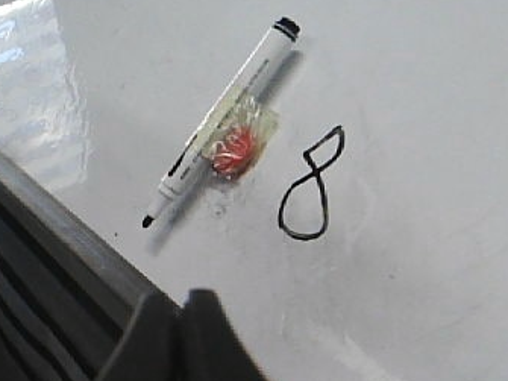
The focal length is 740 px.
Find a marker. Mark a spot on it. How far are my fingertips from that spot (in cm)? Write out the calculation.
Where the fingertips would meet: at (183, 345), depth ≈ 11.7 cm
Marker: at (261, 64), depth ≈ 41.6 cm
Ahead = object depth - fingertip depth = 41.6 - 11.7 = 29.9 cm
Right of the fingertips ≈ 4.6 cm
Down from the fingertips ≈ -7.6 cm
Distance = √(ahead² + right² + down²) = √(29.9² + 4.6² + (-7.6)²) = 31.2 cm
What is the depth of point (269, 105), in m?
0.415
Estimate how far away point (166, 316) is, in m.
0.100
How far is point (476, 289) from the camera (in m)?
0.286
